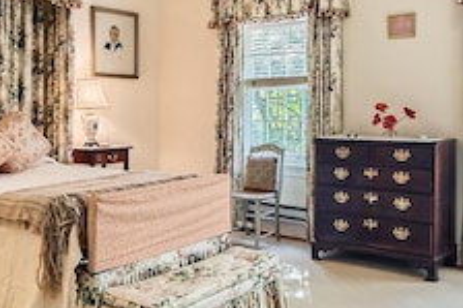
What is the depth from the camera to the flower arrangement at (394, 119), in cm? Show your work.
Opposite edges: (371, 117), (417, 117)
True size across the view ≈ 37.7 cm
Apparent size = 417 - 371 = 46 px
Focal length ≈ 550 px
Distance = focal length × true size / apparent size = 550 × 37.7 / 46 = 450.8 cm
